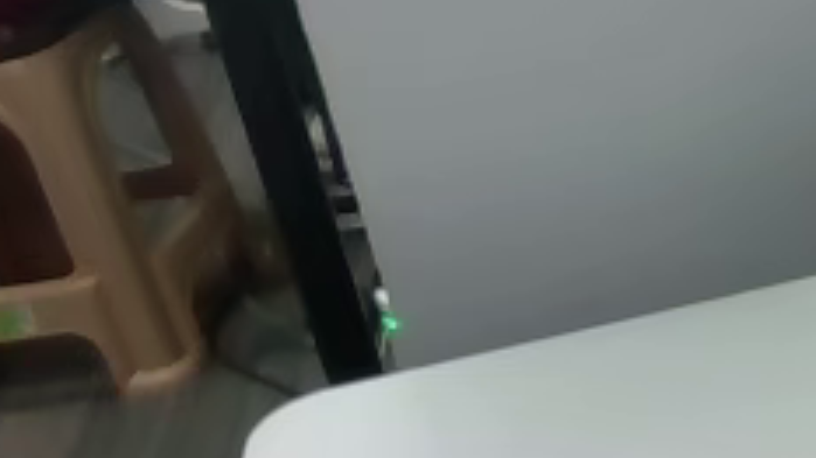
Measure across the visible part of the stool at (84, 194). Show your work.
Real span ~ 42.6 cm
Edges: (49, 36), (129, 394)
Span in the image = sqrt((129 - 49)**2 + (394 - 36)**2) = 367 px
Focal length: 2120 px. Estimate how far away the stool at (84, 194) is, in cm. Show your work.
Depth = focal length * real span / span in the image = 2120 * 42.6 / 367 = 246.1 cm
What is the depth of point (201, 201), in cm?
265.8
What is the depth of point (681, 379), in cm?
74.1
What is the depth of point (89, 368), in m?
2.548
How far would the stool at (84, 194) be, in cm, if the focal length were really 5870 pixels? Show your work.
Depth = focal length * real span / span in the image = 5870 * 42.6 / 367 = 681.4 cm
